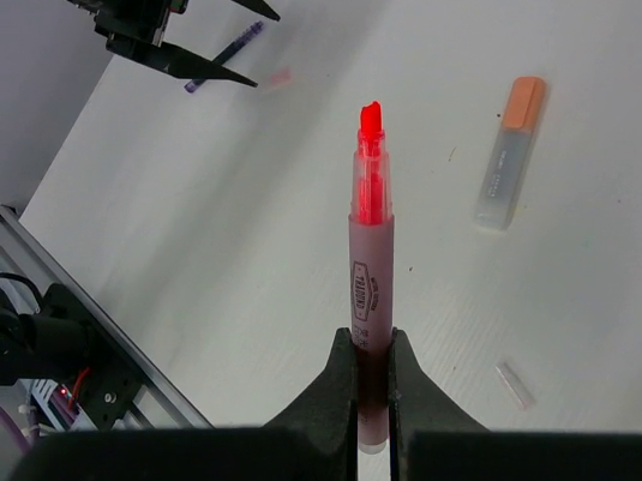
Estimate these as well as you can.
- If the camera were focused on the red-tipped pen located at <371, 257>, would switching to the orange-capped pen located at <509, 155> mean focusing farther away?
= yes
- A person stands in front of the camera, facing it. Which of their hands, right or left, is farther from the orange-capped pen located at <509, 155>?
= right
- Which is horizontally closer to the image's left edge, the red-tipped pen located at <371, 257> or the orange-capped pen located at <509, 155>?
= the red-tipped pen
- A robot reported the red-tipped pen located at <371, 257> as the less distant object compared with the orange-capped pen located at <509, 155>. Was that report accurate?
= yes
